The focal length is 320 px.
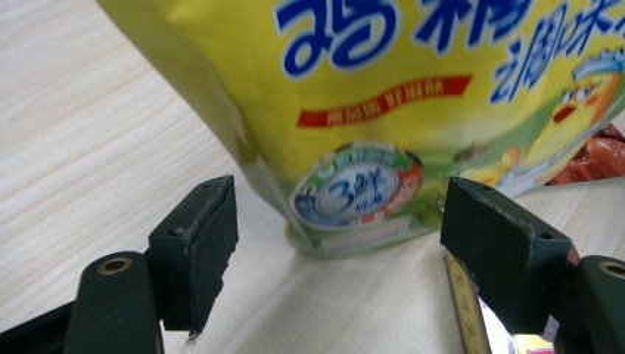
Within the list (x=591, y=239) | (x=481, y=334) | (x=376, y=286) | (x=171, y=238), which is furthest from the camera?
(x=591, y=239)

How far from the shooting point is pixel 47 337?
5.7 cm

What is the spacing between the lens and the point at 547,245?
68 millimetres

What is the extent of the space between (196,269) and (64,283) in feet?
0.455

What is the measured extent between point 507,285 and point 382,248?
10.0 cm

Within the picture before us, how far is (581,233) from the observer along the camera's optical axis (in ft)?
0.621

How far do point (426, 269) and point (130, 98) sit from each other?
21.6 cm

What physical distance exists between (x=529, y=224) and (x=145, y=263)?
83mm

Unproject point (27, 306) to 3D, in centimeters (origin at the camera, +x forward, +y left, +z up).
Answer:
(15.3, 13.7, -6.2)

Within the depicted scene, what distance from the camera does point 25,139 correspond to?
19.5 centimetres

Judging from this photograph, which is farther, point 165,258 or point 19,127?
point 19,127

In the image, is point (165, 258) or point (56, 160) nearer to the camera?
point (165, 258)

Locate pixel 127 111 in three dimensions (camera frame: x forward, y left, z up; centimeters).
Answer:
(20.9, 12.2, 4.3)

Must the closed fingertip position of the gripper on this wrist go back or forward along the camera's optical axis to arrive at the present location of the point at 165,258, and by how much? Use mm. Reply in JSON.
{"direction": "back", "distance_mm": 49}

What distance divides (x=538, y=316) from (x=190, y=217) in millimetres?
82

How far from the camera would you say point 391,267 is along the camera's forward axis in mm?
173

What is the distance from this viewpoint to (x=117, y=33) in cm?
24.2

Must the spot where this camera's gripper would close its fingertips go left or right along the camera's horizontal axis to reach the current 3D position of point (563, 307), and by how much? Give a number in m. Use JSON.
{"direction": "right", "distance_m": 0.044}

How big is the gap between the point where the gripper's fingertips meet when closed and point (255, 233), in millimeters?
79

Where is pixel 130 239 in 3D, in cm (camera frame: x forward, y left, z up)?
(17.1, 9.8, -3.3)

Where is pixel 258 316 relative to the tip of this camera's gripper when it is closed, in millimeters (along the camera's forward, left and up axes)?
(44, 36, -61)

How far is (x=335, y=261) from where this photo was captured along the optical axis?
0.566 feet

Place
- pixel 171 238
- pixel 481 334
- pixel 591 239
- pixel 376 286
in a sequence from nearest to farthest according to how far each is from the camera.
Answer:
pixel 171 238
pixel 481 334
pixel 376 286
pixel 591 239

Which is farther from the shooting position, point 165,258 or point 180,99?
point 180,99

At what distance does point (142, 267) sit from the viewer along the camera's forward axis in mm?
62

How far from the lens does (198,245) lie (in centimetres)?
6.9

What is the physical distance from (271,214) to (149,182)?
7.5cm
